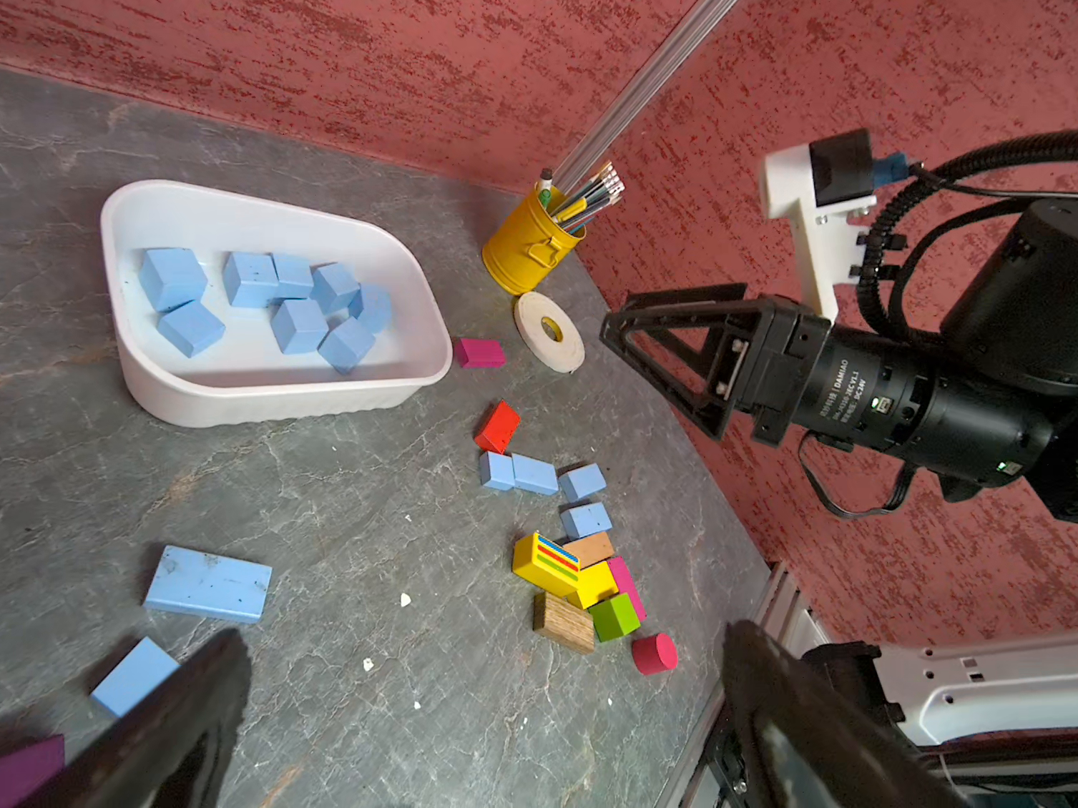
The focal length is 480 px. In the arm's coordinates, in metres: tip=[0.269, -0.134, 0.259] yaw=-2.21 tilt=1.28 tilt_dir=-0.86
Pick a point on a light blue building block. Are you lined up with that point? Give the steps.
Light blue building block: at (208, 585)
Going straight down, the gripper lands at: (198, 769)
Offset right in the image: about -0.027 m, ignoring height (the point only appears right of the landing spot because of the viewpoint)
Offset up in the image: about 0.076 m
Image right, in the arm's axes = (cos(yaw), sin(yaw)) = (cos(-2.21), sin(-2.21)) = (-0.597, -0.803)
Image up, in the arm's axes = (-sin(yaw), cos(yaw)) = (0.803, -0.597)
Move = offset right * image right + offset up * image up = -0.027 * (-0.597, -0.803) + 0.076 * (0.803, -0.597) = (0.077, -0.024) m
Goal = tip + move = (0.269, -0.134) + (0.077, -0.024) = (0.346, -0.158) m
Distance to move = sqrt(0.077^2 + (-0.024)^2) = 0.081 m
Lined up (within 0.02 m)? 0.081 >= 0.02, so no
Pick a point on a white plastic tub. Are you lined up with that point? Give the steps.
White plastic tub: at (251, 371)
Going straight down, the gripper lands at: (198, 769)
Offset right in the image: about -0.048 m, ignoring height (the point only appears right of the landing spot because of the viewpoint)
Offset up in the image: about 0.226 m
Image right, in the arm's axes = (cos(yaw), sin(yaw)) = (cos(-2.21), sin(-2.21)) = (-0.597, -0.803)
Image up, in the arm's axes = (-sin(yaw), cos(yaw)) = (0.803, -0.597)
Move = offset right * image right + offset up * image up = -0.048 * (-0.597, -0.803) + 0.226 * (0.803, -0.597) = (0.210, -0.096) m
Goal = tip + move = (0.269, -0.134) + (0.210, -0.096) = (0.479, -0.230) m
Distance to move = sqrt(0.210^2 + (-0.096)^2) = 0.231 m
Lined up (within 0.02 m)? 0.231 >= 0.02, so no
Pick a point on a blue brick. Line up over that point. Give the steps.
Blue brick: at (146, 666)
Going straight down, the gripper lands at: (198, 769)
Offset right in the image: about -0.041 m
Offset up in the image: about 0.035 m
Image right, in the arm's axes = (cos(yaw), sin(yaw)) = (cos(-2.21), sin(-2.21)) = (-0.597, -0.803)
Image up, in the arm's axes = (-sin(yaw), cos(yaw)) = (0.803, -0.597)
Move = offset right * image right + offset up * image up = -0.041 * (-0.597, -0.803) + 0.035 * (0.803, -0.597) = (0.053, 0.012) m
Goal = tip + move = (0.269, -0.134) + (0.053, 0.012) = (0.322, -0.122) m
Distance to move = sqrt(0.053^2 + 0.012^2) = 0.054 m
Lined up to begin with (within 0.02 m)? 0.054 >= 0.02, so no
